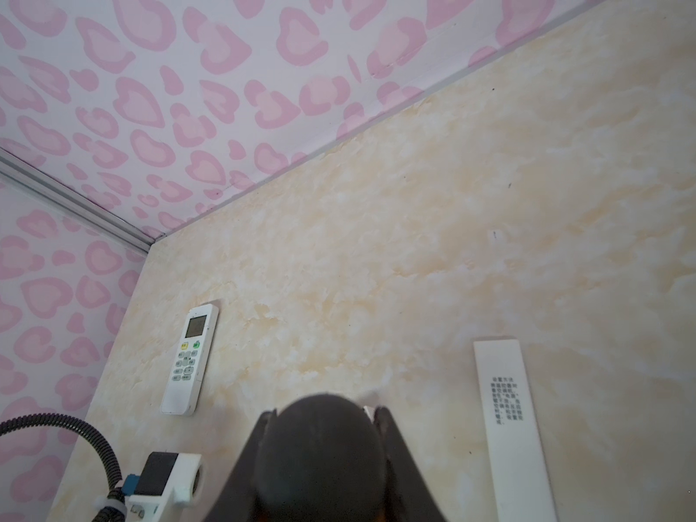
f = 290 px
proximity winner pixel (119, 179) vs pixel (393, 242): pixel (393, 242)
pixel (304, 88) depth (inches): 16.1
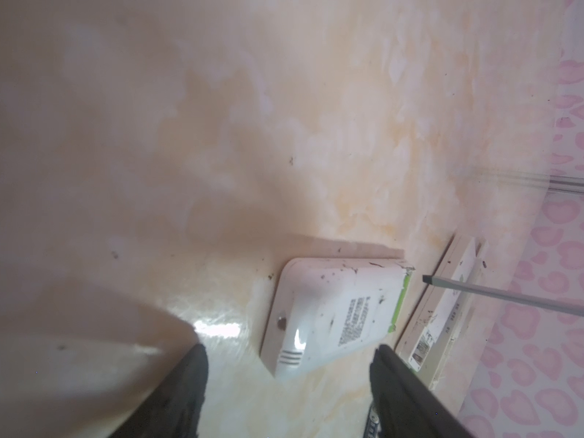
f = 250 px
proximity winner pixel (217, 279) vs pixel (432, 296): pixel (217, 279)
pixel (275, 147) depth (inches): 3.8
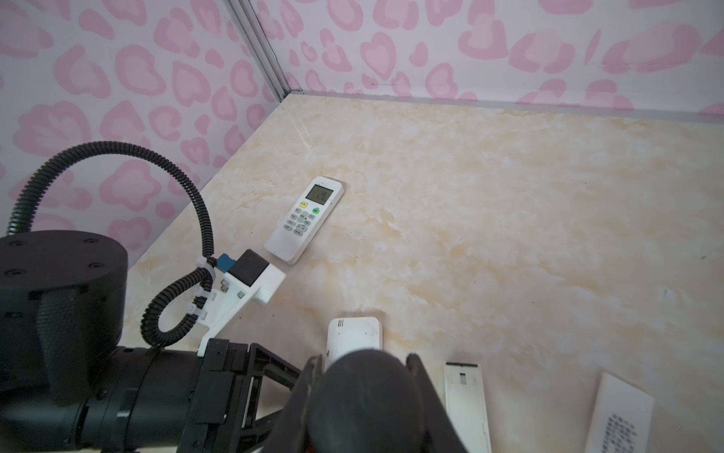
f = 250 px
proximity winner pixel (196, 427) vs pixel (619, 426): pixel (196, 427)
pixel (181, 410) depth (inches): 6.6
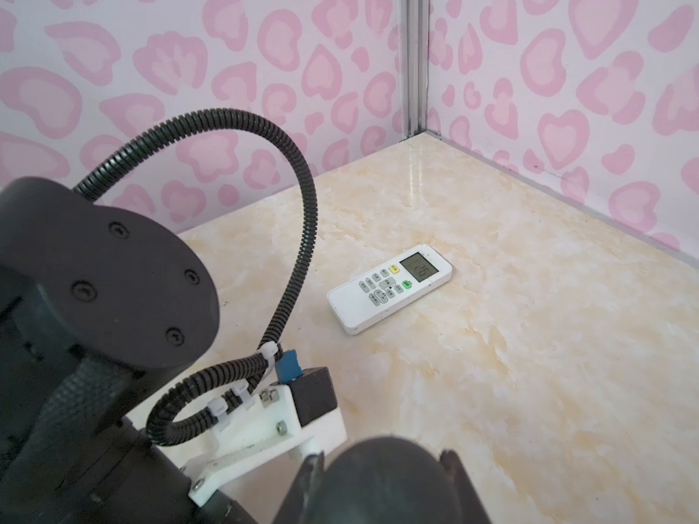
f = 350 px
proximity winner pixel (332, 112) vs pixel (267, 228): pixel (267, 228)
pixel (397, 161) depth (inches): 22.8
